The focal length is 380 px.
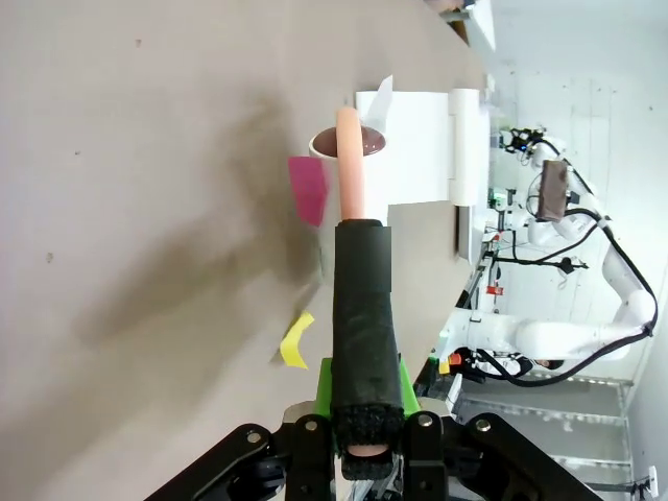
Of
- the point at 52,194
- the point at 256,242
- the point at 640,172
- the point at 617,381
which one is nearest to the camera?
the point at 52,194

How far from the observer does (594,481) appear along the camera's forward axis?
7.663 feet

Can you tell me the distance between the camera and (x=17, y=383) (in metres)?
0.102

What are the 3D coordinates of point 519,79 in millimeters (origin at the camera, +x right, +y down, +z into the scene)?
(1768, -1689, 3048)

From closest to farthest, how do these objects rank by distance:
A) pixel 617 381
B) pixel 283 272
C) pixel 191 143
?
pixel 191 143 < pixel 283 272 < pixel 617 381

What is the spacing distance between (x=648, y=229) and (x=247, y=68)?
3.916 m

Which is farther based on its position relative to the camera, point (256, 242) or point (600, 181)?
point (600, 181)

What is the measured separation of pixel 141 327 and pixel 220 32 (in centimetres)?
15.3

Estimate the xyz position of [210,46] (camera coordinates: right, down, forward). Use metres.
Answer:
(-0.063, -0.107, 0.165)

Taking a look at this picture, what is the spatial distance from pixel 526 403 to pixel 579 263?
1941 mm

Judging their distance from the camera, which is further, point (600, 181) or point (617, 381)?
point (617, 381)

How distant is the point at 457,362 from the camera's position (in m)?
1.231

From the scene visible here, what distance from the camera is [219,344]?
203mm

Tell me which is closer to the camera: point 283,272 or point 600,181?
point 283,272

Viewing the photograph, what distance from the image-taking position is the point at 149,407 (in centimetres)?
16.1

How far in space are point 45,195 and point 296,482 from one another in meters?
0.127

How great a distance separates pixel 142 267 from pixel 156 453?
9.9 cm

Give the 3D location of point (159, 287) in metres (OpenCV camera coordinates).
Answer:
(-0.081, 0.014, 0.163)

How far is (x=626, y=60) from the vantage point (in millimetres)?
2364

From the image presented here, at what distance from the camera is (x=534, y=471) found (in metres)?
0.071

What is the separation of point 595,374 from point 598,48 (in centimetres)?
345.6

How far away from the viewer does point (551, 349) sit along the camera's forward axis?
85.6 cm

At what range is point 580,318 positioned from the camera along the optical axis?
328.0 cm
